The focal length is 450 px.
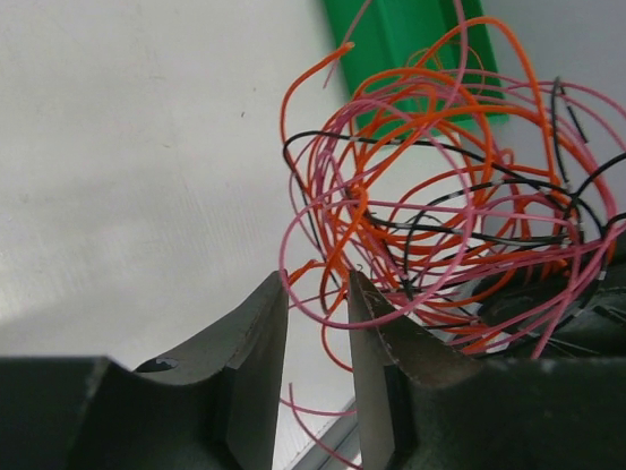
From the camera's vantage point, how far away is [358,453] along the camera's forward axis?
1.207ft

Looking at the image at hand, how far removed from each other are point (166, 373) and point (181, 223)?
21.8 cm

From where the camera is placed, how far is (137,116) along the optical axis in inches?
10.40

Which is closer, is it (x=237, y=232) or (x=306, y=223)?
(x=237, y=232)

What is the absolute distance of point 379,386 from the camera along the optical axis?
0.229 ft

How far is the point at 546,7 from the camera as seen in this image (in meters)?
0.654

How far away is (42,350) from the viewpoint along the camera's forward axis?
20.4 centimetres

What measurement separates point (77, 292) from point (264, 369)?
16.7 centimetres

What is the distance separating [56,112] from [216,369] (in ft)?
0.706

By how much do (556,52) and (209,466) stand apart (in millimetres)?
776

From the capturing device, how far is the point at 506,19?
0.687 m

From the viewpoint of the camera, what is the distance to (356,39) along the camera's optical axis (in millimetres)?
424

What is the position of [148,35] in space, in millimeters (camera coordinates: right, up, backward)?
(-107, 128, -281)

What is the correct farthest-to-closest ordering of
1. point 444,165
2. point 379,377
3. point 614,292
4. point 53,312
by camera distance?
1. point 444,165
2. point 53,312
3. point 614,292
4. point 379,377

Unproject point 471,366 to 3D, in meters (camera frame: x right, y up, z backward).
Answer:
(0.025, -0.021, -0.070)

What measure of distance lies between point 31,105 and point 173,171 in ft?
0.270

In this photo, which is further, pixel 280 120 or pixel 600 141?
pixel 600 141

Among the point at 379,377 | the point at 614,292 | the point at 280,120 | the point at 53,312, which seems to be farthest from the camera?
the point at 280,120

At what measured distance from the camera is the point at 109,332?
22.8cm

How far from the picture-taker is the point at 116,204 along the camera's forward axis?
0.243 m

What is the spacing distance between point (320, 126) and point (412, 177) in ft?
0.589

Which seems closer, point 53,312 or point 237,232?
point 53,312

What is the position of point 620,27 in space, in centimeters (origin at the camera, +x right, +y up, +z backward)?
(43.3, 29.2, -61.1)
